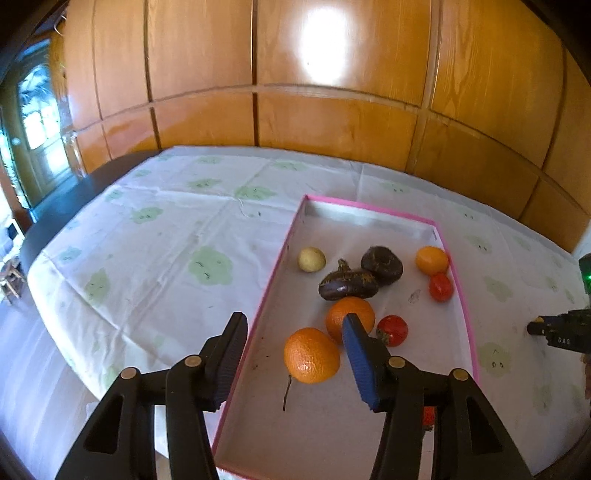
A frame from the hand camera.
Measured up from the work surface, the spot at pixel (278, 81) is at 17.2 centimeters.
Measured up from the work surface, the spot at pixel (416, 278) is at 0.0 centimeters.
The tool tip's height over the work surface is 6.6 centimeters.
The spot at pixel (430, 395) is 10.8 centimeters above the work surface.
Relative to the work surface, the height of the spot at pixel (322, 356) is 3.8 centimeters.
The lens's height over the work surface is 18.4 centimeters.
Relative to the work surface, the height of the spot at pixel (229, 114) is 8.8 centimeters.
